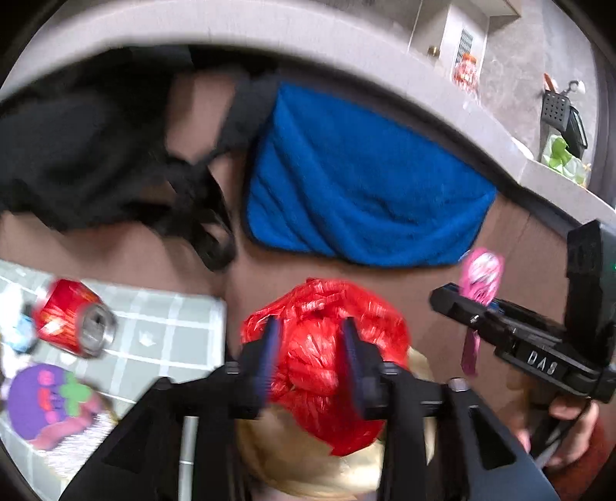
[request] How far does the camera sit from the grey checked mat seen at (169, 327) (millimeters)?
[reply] Approx. 220 mm
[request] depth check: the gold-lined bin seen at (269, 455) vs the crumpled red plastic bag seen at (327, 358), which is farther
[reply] The gold-lined bin
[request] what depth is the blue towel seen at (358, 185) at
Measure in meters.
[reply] Approx. 0.228 m
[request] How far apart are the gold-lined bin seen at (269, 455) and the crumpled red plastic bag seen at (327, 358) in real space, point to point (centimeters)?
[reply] Approx. 14.0 cm
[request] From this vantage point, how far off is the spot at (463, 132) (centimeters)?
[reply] Approx. 19.9 cm
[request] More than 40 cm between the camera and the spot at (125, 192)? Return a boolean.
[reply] False
